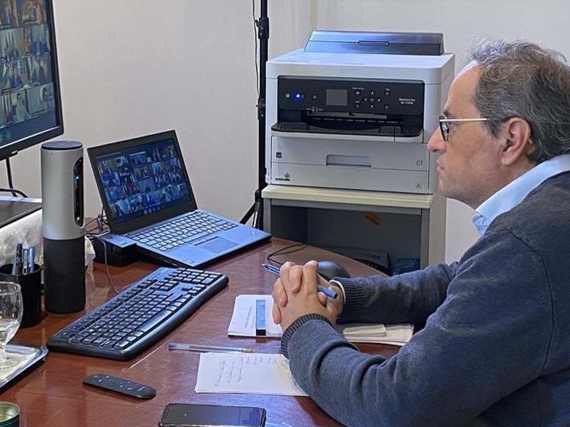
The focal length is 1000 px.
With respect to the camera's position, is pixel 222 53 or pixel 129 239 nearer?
pixel 129 239

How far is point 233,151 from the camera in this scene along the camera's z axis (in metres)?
3.85

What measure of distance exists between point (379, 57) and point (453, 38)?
2.64ft

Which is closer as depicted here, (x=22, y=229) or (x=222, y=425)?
(x=222, y=425)

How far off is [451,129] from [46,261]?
2.54 ft

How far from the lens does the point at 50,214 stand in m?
1.83

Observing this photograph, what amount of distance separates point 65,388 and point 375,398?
48 cm

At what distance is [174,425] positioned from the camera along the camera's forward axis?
139 cm

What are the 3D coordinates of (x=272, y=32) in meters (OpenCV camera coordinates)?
(-0.05, -0.67, 3.72)

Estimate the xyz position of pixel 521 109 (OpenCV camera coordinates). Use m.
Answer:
(0.36, -0.16, 1.51)

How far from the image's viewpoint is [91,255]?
212cm

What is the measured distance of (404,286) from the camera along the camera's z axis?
1.85 meters

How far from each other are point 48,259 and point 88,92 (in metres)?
2.21

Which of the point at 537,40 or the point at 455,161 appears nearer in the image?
the point at 455,161

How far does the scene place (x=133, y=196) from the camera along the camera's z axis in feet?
7.55

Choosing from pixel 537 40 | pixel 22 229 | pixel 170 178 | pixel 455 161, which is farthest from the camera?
pixel 537 40

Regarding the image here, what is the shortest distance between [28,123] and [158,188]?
1.27ft

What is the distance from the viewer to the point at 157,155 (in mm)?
2425

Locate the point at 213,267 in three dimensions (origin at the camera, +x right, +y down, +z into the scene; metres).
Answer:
(-0.15, 0.12, 2.15)

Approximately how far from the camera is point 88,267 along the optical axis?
2.13 meters

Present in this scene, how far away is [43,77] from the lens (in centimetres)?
216

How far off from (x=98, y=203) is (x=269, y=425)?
2.70m

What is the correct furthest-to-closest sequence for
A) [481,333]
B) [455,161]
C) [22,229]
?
1. [22,229]
2. [455,161]
3. [481,333]
